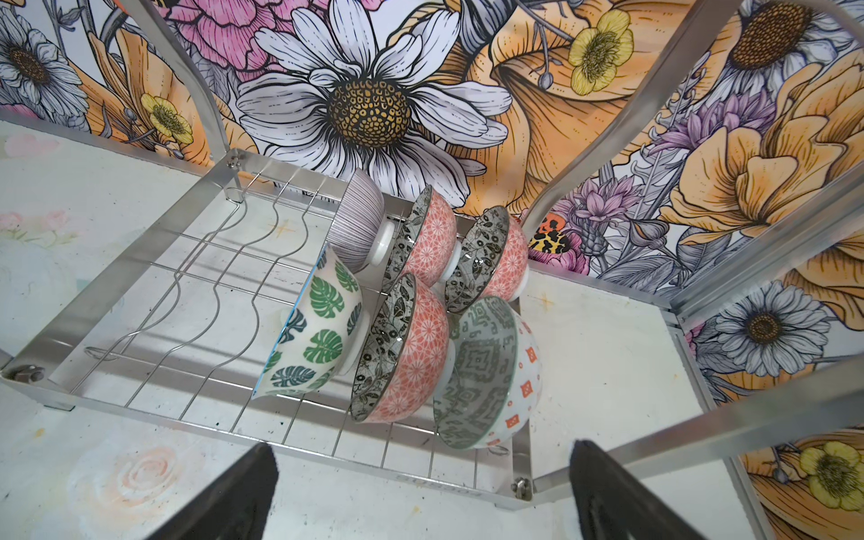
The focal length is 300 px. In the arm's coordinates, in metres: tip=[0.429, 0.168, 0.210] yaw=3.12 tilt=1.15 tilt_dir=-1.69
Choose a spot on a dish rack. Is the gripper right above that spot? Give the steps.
Dish rack: pixel (154, 349)
Where the gripper would land: (370, 511)
Offset right in the picture ~ -0.213 m
Offset up in the picture ~ 0.114 m
Picture right, in the arm's axes = (cos(yaw), sin(yaw)) = (cos(3.12), sin(3.12)) = (-1.000, 0.022)
Picture up, in the arm's axes = (-sin(yaw), cos(yaw)) = (-0.022, -1.000)
Move = offset right * picture right + offset up * picture up = -0.213 * (-1.000, 0.022) + 0.114 * (-0.022, -1.000) = (0.210, -0.119) m
Goal = tip + move = (0.429, 0.168) + (0.210, -0.119) = (0.639, 0.049) m
Length of the move = sqrt(0.210**2 + (-0.119)**2) = 0.241 m
Lined up (within 0.02 m)? 0.241 >= 0.02, so no
